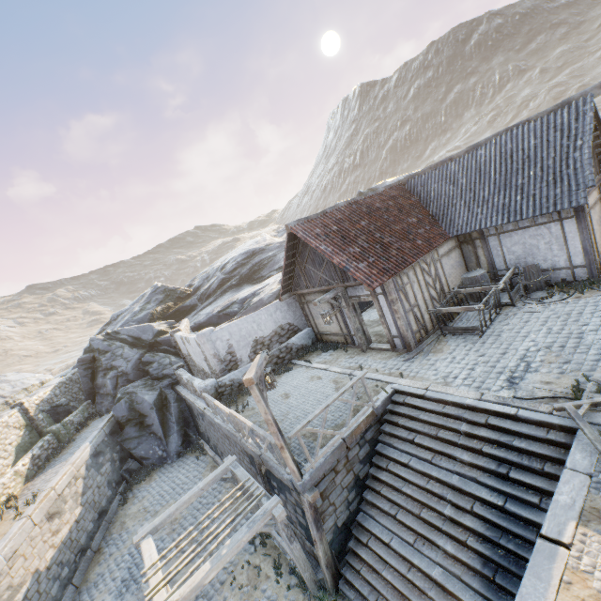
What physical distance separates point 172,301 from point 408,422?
2501 centimetres

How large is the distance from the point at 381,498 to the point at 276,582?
3935 millimetres

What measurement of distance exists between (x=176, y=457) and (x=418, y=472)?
1443 centimetres

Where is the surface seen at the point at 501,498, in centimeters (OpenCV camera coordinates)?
(417, 409, 621)

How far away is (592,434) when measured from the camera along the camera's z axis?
212 inches

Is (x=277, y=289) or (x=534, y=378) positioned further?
(x=277, y=289)

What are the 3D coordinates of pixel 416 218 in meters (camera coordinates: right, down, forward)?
(5.13, -3.64, 13.30)

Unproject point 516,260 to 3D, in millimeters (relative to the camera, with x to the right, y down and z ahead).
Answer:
(8606, -1594, 12000)

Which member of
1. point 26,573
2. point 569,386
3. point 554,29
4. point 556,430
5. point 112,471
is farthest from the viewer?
point 554,29

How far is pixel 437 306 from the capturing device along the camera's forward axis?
39.4 feet

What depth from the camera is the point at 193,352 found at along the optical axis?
53.1ft

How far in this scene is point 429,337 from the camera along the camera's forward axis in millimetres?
11336

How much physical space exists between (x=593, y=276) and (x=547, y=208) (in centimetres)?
302

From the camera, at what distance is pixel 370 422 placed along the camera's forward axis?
8711 millimetres

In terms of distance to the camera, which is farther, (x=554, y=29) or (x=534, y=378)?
(x=554, y=29)

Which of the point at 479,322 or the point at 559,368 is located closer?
the point at 559,368

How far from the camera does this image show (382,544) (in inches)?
298

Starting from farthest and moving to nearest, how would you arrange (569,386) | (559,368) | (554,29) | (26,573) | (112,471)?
1. (554,29)
2. (112,471)
3. (26,573)
4. (559,368)
5. (569,386)

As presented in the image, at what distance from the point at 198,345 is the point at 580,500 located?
44.3 ft

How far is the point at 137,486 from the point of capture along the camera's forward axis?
16.1 meters

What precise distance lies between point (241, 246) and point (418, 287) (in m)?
25.3

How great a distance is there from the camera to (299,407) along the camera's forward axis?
1064cm

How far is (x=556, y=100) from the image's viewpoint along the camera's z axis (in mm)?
52312
